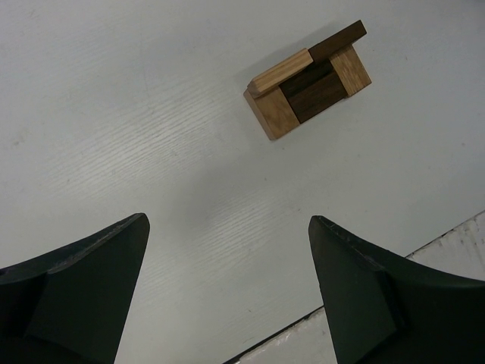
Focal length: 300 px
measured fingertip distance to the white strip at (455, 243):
36.9 centimetres
